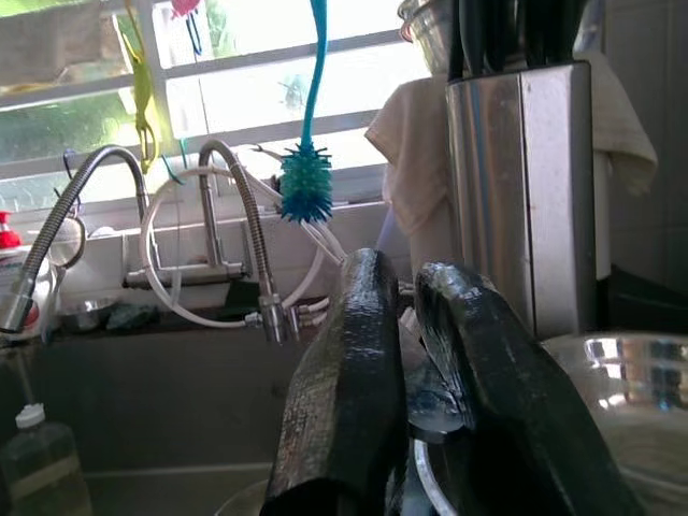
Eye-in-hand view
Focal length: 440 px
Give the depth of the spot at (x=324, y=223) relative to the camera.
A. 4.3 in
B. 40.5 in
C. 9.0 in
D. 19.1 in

D.

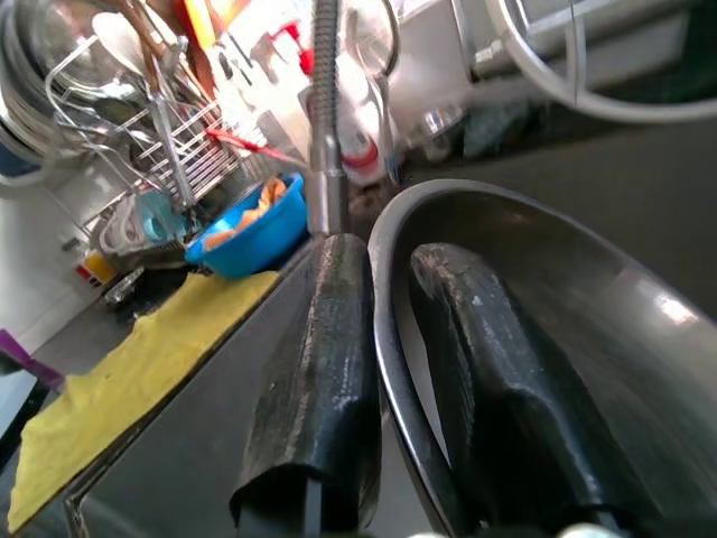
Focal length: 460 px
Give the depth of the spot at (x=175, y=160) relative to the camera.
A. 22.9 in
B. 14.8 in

A.

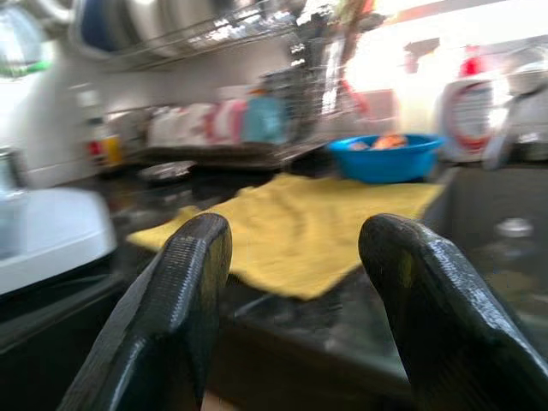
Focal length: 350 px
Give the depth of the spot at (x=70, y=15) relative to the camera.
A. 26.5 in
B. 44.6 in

A.

